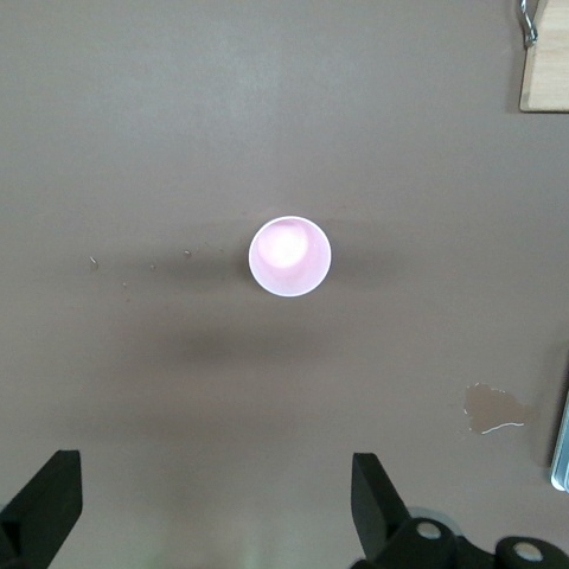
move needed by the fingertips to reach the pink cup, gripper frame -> 5.4 cm to the right / 7.6 cm up / 33.5 cm forward
